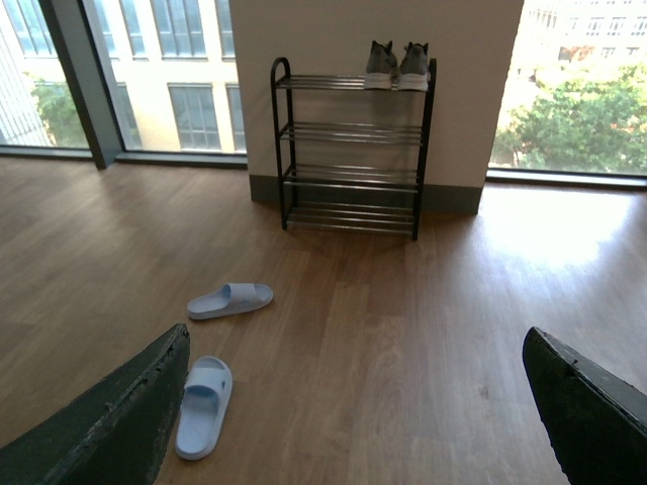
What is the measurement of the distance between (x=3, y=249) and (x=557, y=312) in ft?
5.420

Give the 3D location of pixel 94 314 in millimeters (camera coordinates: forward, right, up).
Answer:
(1027, -589, -173)

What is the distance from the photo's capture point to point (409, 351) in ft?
3.032

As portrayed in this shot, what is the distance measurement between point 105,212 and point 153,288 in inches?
21.98

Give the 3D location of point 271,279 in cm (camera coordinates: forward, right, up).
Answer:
(114.7, -14.9, -9.1)

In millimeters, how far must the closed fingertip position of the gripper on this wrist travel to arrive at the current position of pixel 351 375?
812

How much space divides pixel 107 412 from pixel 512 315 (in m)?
1.092

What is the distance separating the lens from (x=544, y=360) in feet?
0.300

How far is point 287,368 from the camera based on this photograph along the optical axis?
2.911 feet

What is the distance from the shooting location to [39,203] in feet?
5.080

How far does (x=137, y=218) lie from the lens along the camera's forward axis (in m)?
1.443

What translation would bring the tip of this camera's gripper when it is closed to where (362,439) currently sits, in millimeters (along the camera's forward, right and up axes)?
(643, 64, -333)

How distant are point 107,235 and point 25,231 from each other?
0.298 m

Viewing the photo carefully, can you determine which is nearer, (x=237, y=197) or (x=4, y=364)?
(x=4, y=364)

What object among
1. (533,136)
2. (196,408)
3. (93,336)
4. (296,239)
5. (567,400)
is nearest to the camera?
(567,400)

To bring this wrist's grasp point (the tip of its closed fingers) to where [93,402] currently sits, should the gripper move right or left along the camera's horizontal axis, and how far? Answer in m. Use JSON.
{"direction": "left", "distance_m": 0.049}

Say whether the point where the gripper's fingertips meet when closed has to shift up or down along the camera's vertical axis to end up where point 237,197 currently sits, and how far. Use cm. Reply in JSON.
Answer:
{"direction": "up", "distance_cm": 21.9}

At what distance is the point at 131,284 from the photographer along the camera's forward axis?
1.131 meters

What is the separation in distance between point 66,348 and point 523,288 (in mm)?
1174

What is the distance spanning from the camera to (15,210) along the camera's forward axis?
1493mm

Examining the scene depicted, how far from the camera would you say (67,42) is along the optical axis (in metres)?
1.582

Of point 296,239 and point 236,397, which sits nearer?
point 236,397

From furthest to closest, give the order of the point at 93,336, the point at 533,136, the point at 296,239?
the point at 533,136
the point at 296,239
the point at 93,336

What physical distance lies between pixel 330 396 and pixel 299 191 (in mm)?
876

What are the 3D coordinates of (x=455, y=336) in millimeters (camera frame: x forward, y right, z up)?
(959, 314, -214)

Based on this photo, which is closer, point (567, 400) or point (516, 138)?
point (567, 400)

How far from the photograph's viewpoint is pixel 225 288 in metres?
1.061
